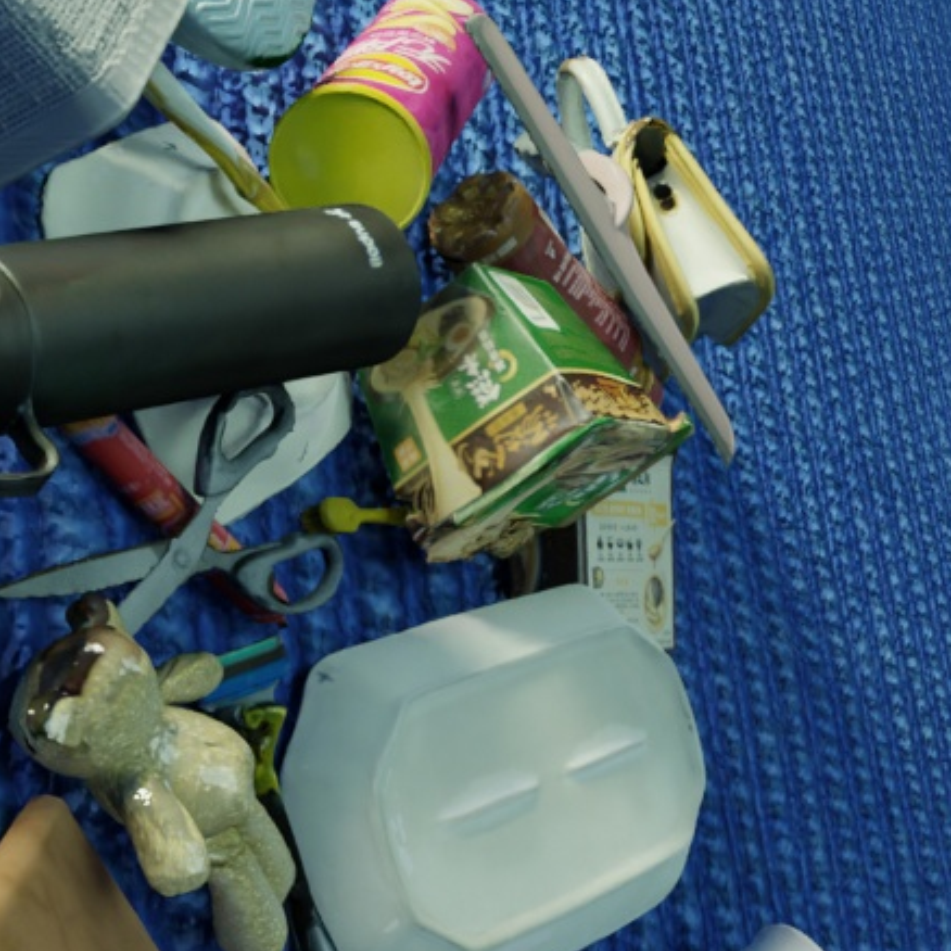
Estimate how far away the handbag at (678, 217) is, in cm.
112.9
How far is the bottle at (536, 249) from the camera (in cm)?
108.1
